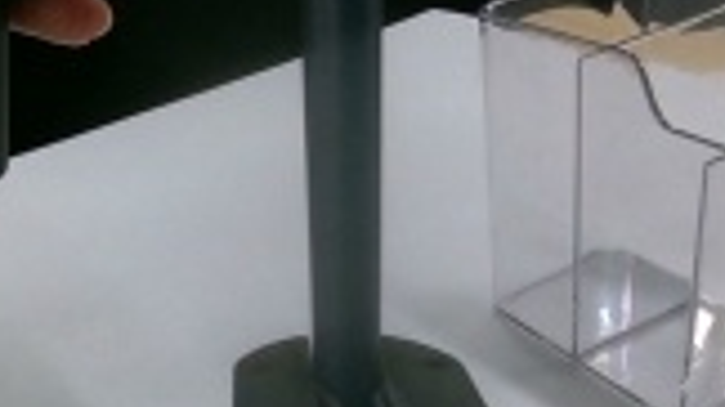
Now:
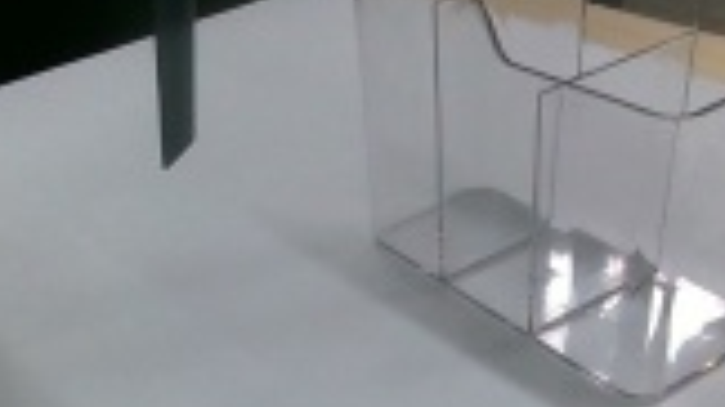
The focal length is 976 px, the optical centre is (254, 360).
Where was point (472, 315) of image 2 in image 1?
[611, 400]
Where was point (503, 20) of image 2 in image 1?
[655, 74]
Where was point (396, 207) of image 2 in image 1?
[521, 273]
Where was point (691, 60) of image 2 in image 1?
out of view
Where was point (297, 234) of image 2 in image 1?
[409, 299]
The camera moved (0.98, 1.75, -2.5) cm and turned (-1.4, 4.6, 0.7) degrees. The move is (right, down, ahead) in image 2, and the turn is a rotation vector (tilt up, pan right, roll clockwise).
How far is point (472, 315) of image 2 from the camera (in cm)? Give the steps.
Match in image 1: (611, 400)
Lens distortion: small
Without the rotation = (611, 400) rotated by (1.4, -4.6, -0.7) degrees = (525, 372)
Parallax in y = 372 - 315 = 57 px
Pixels from centre = 372 - 360 = 12 px
Depth = (focal length × move down - pixels from centre × move ahead) / parallax = (976 × 1.75 - 12 × (-2.5)) / 57 = (1708 - (-30)) / 57 = 1738 / 57 = 30.5 cm
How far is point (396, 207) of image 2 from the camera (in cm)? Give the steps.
Match in image 1: (521, 273)
Lens distortion: small
Without the rotation = (521, 273) rotated by (1.4, -4.6, -0.7) degrees = (438, 248)
Parallax in x = 438 - 396 = 42 px
Pixels from centre = 438 - 254 = 184 px
Depth = (focal length × move right - pixels from centre × move ahead) / parallax = (976 × 0.98 - 184 × (-2.5)) / 42 = (956.48 - (-460)) / 42 = 1416.48 / 42 = 33.7 cm
